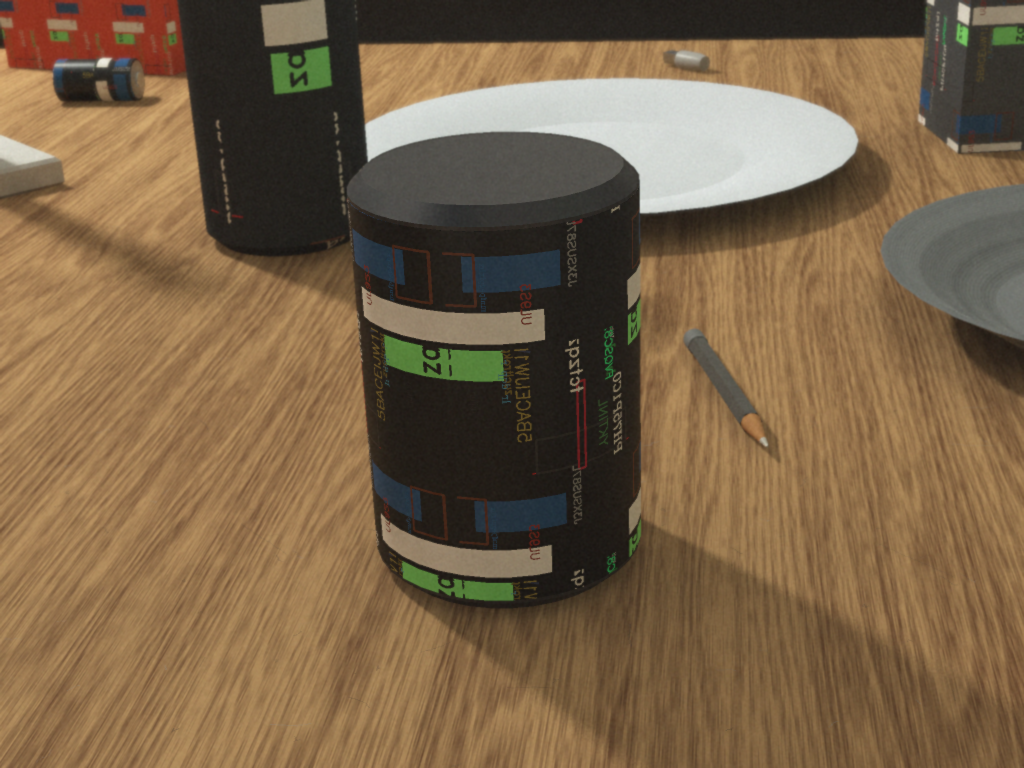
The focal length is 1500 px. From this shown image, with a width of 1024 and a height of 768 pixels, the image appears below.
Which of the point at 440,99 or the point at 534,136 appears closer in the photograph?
the point at 534,136

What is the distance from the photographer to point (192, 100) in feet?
2.102

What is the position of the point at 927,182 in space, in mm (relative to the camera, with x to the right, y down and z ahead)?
(199, -97, 718)

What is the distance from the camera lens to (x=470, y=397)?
0.363 meters

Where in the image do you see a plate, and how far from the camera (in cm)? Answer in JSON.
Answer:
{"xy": [652, 131], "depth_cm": 80.7}

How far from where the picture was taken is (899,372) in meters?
0.518

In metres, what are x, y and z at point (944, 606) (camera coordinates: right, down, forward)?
(0.111, 0.057, 0.385)

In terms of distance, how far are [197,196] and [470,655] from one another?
42.9 cm

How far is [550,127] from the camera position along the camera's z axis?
823mm

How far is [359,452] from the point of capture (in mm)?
478

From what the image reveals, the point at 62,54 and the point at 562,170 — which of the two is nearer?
the point at 562,170

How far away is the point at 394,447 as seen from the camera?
0.381 meters

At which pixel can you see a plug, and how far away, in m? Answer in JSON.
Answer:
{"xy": [687, 60], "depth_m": 0.948}

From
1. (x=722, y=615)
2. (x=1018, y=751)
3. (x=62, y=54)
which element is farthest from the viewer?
(x=62, y=54)

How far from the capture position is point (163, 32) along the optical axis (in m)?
0.986

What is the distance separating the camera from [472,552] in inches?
15.00

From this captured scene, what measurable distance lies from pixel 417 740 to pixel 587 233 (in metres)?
0.124

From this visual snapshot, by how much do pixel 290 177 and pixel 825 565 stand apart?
1.056 ft
